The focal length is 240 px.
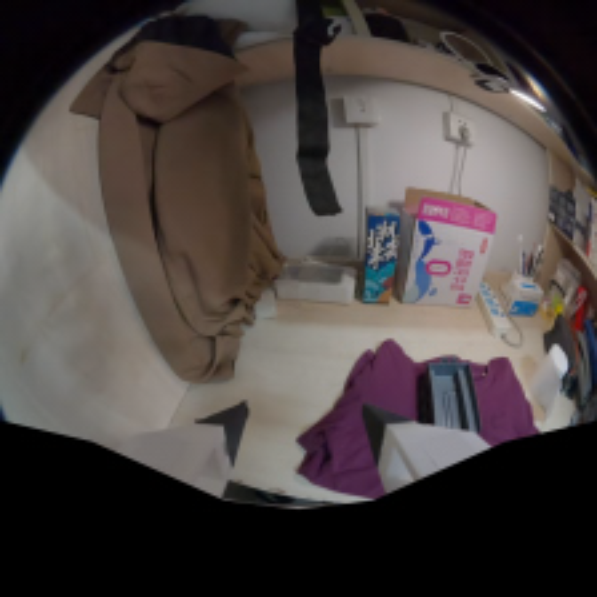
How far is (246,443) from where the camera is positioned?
318 mm

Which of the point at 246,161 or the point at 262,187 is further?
the point at 262,187

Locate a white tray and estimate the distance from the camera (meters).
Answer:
[318, 281], 0.576 meters

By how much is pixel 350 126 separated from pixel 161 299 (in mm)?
602

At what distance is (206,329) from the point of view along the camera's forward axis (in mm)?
410

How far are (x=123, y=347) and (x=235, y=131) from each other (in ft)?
1.14

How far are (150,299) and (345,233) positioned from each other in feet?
1.83

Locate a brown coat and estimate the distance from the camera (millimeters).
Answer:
(179,201), 269 millimeters

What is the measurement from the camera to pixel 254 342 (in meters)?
0.51

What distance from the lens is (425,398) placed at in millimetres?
325

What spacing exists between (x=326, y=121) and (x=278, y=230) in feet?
1.57

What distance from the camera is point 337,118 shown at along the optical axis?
0.47 m

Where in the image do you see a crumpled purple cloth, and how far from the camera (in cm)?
(347, 438), 29.0 cm

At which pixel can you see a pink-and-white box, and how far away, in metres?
(446, 249), 0.446 metres

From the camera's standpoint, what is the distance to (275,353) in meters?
0.48

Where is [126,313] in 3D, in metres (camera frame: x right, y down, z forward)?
(-0.248, 0.019, 0.268)

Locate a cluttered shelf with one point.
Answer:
(566, 267)

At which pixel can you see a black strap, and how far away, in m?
(313, 121), 0.238 m

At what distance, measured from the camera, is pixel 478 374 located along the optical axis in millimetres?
352

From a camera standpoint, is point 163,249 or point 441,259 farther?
point 441,259

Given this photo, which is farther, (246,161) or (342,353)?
(342,353)

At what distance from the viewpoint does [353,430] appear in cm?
30.3

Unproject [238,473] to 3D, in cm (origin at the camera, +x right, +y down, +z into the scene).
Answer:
(-9.2, 26.5, 27.4)
